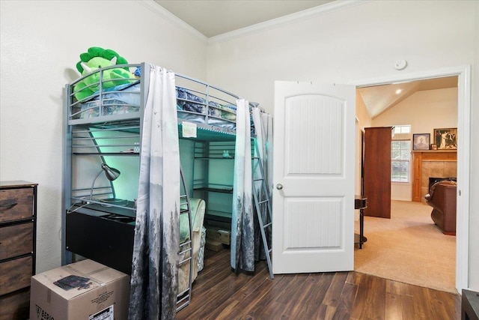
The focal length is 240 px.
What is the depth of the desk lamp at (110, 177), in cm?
197.6
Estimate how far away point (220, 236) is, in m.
3.27
